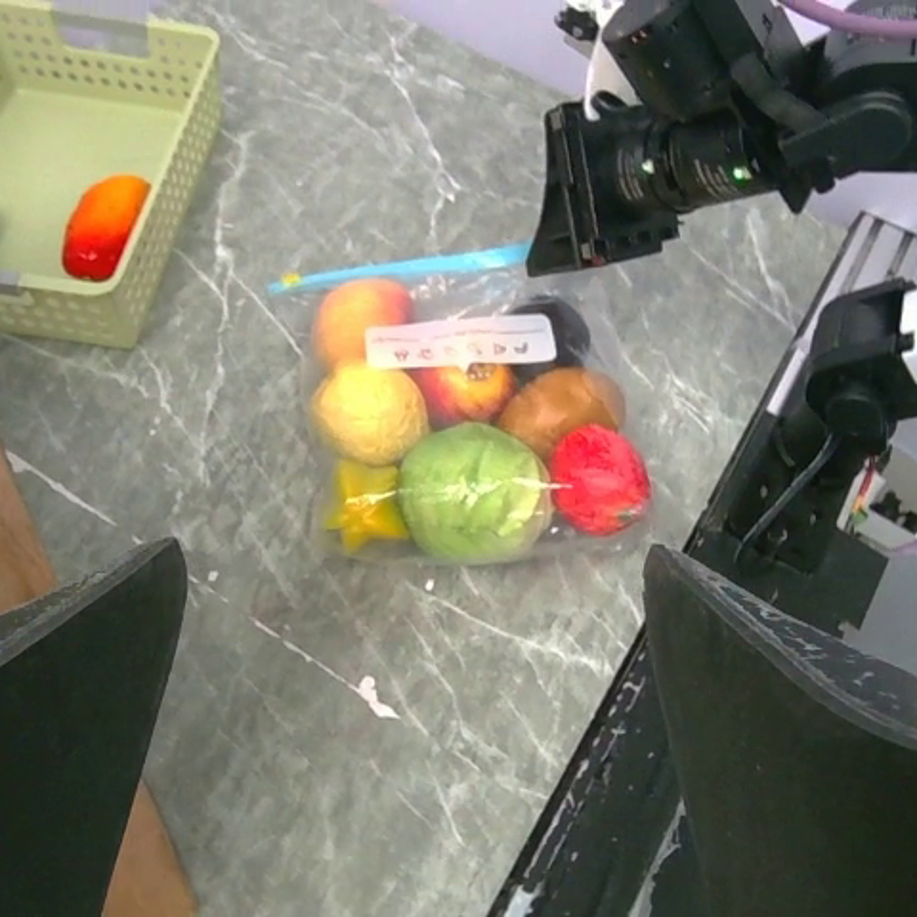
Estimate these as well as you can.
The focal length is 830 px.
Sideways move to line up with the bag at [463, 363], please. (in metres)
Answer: 0.014m right
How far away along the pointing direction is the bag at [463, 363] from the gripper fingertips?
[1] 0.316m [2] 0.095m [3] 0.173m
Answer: [1] 0.316m
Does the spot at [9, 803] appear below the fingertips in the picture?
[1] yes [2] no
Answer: [1] yes
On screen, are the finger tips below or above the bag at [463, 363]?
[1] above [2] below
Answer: [2] below
